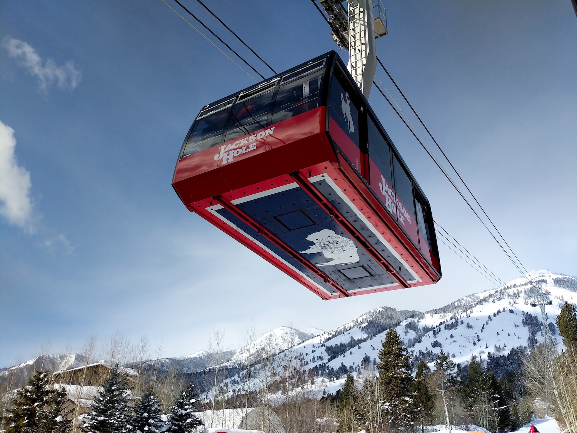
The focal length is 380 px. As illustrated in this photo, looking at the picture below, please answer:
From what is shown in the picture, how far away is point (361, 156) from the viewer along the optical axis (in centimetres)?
517

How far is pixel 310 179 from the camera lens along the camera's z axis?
15.8ft

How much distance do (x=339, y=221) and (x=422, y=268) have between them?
9.51ft

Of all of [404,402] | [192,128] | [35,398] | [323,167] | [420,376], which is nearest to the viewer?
[323,167]

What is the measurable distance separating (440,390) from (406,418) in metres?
13.1

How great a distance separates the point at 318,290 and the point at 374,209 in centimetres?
373

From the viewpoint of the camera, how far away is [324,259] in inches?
281

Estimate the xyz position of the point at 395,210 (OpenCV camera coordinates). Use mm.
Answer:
(1735, -94, 6102)

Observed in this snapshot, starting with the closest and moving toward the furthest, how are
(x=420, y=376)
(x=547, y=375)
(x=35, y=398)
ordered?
(x=35, y=398)
(x=547, y=375)
(x=420, y=376)

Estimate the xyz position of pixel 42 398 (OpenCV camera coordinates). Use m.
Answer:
(-12.36, 9.14, 18.86)

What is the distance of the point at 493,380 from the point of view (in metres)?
60.5

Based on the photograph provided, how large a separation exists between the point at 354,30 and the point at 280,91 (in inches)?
186

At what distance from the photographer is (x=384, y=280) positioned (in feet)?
26.0

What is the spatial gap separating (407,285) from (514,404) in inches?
2908

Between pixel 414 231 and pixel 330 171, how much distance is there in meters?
3.24

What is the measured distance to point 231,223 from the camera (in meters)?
6.02

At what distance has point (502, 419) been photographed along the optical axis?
184 feet

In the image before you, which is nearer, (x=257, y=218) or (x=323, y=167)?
(x=323, y=167)

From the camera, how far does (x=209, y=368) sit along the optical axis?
45.8 meters

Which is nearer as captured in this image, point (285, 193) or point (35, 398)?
point (285, 193)

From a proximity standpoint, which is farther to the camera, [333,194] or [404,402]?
[404,402]

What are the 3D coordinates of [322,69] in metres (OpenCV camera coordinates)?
(0.45, -1.93, 4.94)

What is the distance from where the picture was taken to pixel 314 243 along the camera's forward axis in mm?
6488
